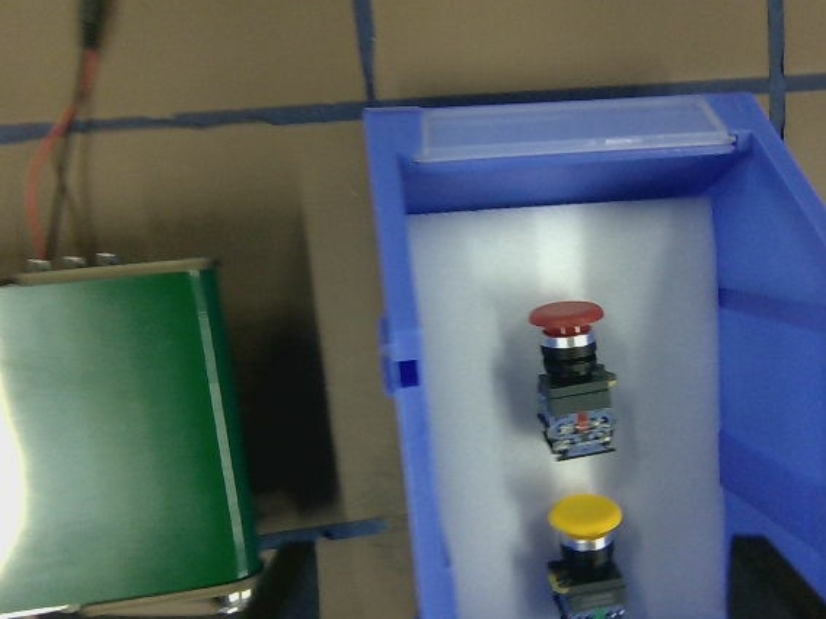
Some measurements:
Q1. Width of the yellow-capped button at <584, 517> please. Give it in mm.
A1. approximately 40 millimeters

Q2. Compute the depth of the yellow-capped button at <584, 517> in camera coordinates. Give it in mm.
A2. approximately 363 millimeters

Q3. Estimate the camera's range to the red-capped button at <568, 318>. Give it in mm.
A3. approximately 337 millimeters

